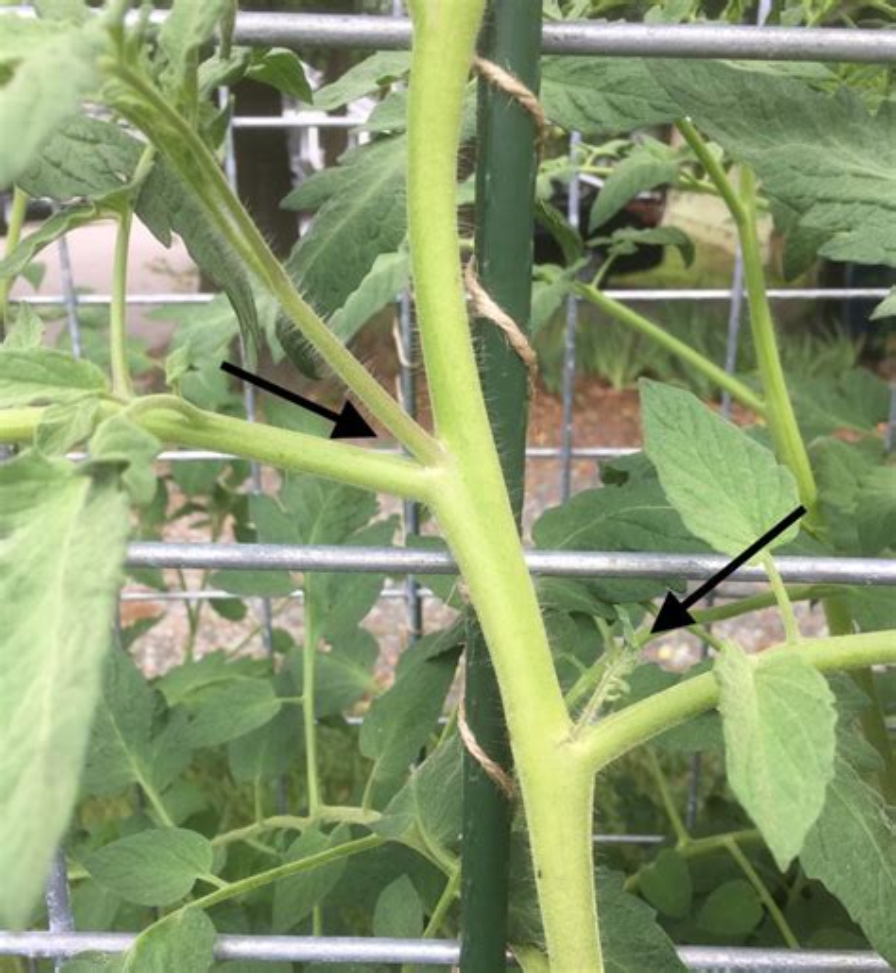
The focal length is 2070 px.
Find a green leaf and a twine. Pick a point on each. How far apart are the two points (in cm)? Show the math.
Green leaf: pixel (777, 743), depth ≈ 51.9 cm
Twine: pixel (499, 320), depth ≈ 59.7 cm
Difference in the image plane ≈ 13.1 cm
Depth difference = 59.7 - 51.9 = 7.8 cm
Distance = √(difference in the image plane² + depth difference²) = √(13.1² + 7.8²) = 15.2 cm
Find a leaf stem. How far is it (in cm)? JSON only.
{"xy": [261, 256], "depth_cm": 53.7}
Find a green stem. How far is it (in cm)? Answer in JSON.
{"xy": [484, 499], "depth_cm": 56.0}
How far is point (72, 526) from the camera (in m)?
0.479
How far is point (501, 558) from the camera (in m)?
0.557
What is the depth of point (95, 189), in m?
0.595
